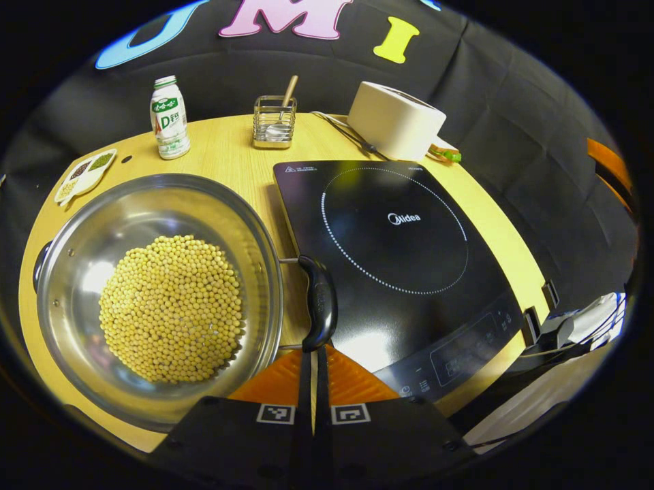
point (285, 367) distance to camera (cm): 10.1
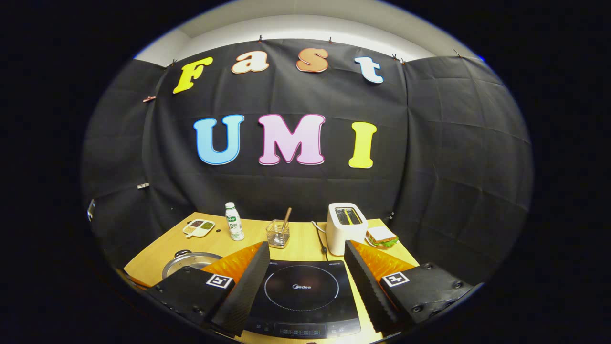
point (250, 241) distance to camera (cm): 58.7
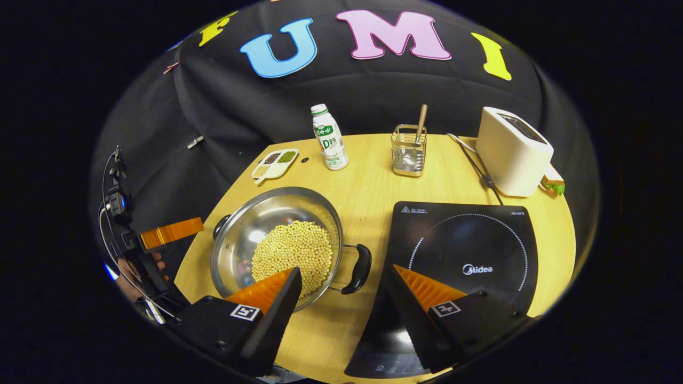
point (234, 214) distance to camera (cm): 30.2
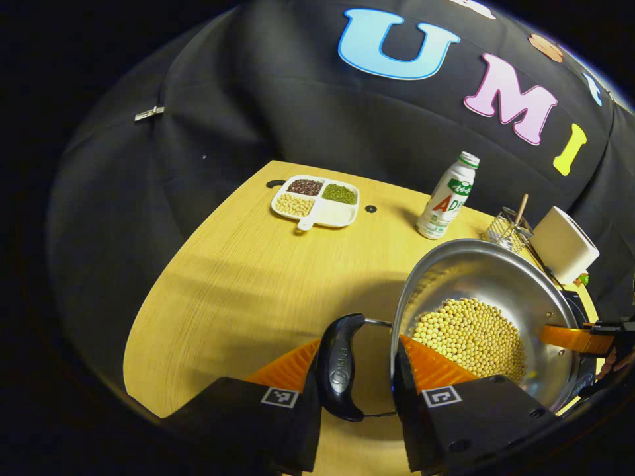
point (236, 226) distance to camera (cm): 34.4
